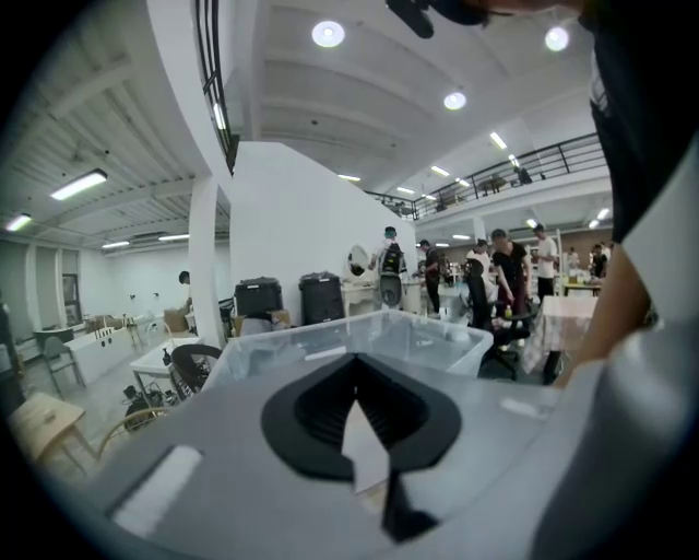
distance camera the spot at 253,245
A: 240 centimetres
B: 116 centimetres
C: 498 centimetres
=> A
distance camera the spot at 233,166
A: 400 centimetres
B: 704 centimetres
C: 227 centimetres
D: 129 centimetres
=> C
distance camera the spot at 253,212
A: 457 centimetres
B: 240 centimetres
C: 66 centimetres
D: 126 centimetres
=> B
distance camera the spot at 291,124
A: 253 centimetres
B: 412 centimetres
=> B
